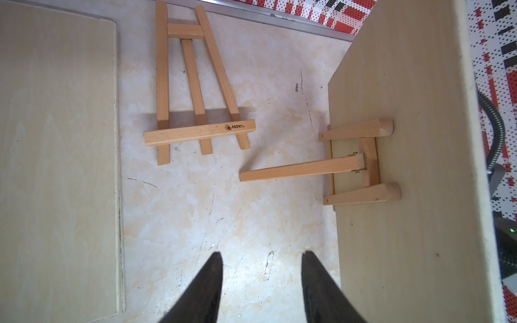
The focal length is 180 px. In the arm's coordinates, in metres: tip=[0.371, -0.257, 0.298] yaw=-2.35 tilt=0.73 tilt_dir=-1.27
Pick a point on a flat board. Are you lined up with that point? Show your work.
Flat board: at (56, 153)
Spot straight below the gripper: (205, 211)
Gap right in the picture ≈ -0.226 m
Gap up in the picture ≈ 0.090 m
Picture right, in the arm's axes = (cos(yaw), sin(yaw)) = (cos(-2.35), sin(-2.35)) = (-0.703, -0.711)
Picture up, in the arm's axes = (-sin(yaw), cos(yaw)) = (0.711, -0.703)
Move = gap right · picture right + gap up · picture up = -0.226 · (-0.703, -0.711) + 0.090 · (0.711, -0.703) = (0.223, 0.097) m
Target = tip + move = (0.371, -0.257) + (0.223, 0.097) = (0.594, -0.160) m
Length of the move = √(0.223² + 0.097²) = 0.243 m
Lined up (within 0.02 m)? 0.243 ≥ 0.02, so no
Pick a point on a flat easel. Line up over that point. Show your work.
Flat easel: at (195, 84)
Spot straight below the gripper: (205, 211)
Gap right in the picture ≈ -0.030 m
Gap up in the picture ≈ 0.229 m
Picture right, in the arm's axes = (cos(yaw), sin(yaw)) = (cos(-2.35), sin(-2.35)) = (-0.703, -0.711)
Picture up, in the arm's axes = (-sin(yaw), cos(yaw)) = (0.711, -0.703)
Move = gap right · picture right + gap up · picture up = -0.030 · (-0.703, -0.711) + 0.229 · (0.711, -0.703) = (0.184, -0.140) m
Target = tip + move = (0.371, -0.257) + (0.184, -0.140) = (0.555, -0.397) m
Length of the move = √(0.184² + (-0.140)²) = 0.231 m
Lined up already (within 0.02 m)? 0.231 ≥ 0.02, so no
